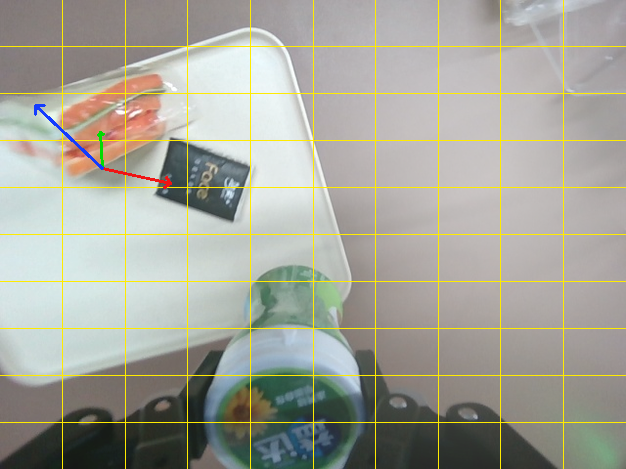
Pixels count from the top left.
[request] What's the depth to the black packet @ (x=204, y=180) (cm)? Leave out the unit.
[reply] 32.0
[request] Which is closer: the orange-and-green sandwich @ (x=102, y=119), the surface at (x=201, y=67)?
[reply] orange-and-green sandwich @ (x=102, y=119)
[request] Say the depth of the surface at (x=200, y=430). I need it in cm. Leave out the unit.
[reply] 11.6
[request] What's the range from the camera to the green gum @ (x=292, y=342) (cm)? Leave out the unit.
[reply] 11.7
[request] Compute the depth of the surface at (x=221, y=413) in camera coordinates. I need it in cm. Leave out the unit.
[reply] 11.7
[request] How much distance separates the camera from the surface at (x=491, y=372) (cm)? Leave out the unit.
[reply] 41.0
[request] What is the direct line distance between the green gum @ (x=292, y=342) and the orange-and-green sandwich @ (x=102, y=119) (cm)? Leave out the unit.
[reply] 25.0
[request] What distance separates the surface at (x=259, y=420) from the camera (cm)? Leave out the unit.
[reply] 11.8
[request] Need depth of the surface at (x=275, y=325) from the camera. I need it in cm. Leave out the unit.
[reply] 12.5
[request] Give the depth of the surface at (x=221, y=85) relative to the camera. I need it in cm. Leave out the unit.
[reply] 32.8
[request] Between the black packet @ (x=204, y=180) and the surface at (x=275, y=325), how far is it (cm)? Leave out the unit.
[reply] 22.5
